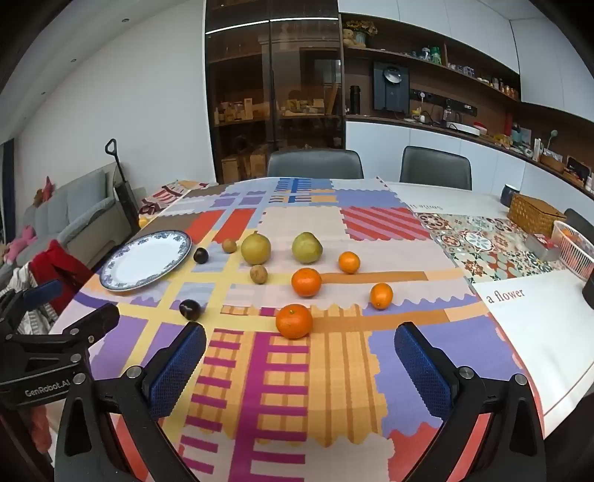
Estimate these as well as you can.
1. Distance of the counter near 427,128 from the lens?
1062mm
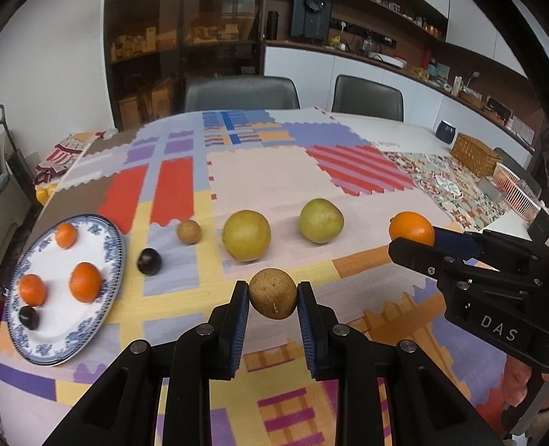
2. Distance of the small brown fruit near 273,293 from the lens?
106mm
